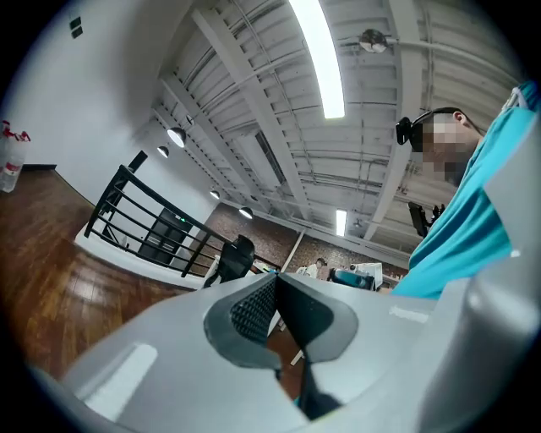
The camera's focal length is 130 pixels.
Relative to the camera, the surface at (349, 280) sits at a depth of 30.9 centimeters.
